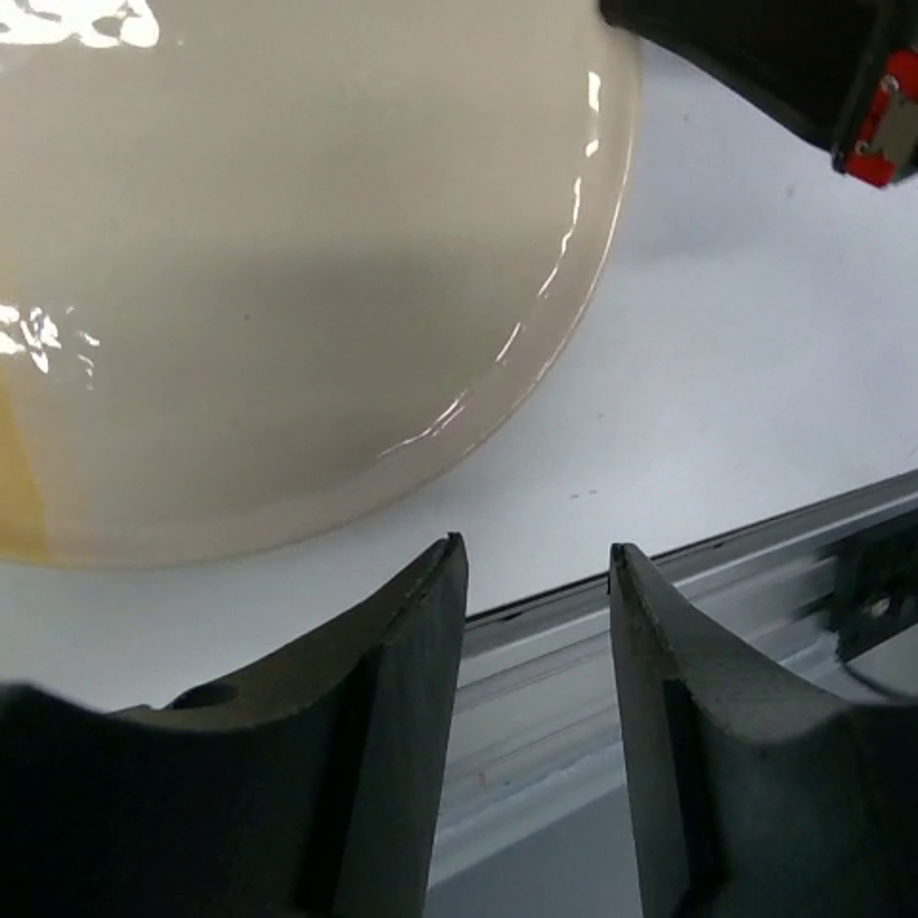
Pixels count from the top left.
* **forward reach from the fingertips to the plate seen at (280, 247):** 7 centimeters
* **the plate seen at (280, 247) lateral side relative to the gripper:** Left
